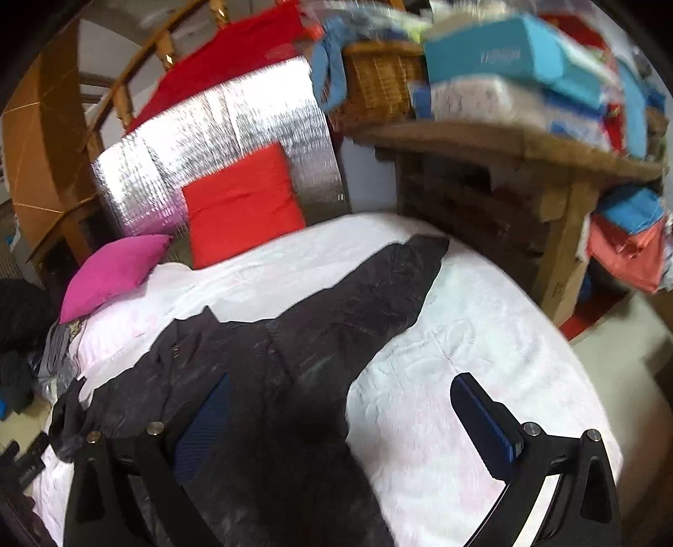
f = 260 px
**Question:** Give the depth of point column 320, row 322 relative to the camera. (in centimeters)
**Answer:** 31.3 cm

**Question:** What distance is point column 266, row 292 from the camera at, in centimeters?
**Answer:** 50.9 cm

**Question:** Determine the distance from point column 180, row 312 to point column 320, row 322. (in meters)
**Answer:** 0.432 m

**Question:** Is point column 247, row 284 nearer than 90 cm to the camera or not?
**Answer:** yes

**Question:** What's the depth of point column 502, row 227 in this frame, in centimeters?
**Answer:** 64.4 cm

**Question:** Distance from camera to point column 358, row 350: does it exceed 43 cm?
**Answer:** no

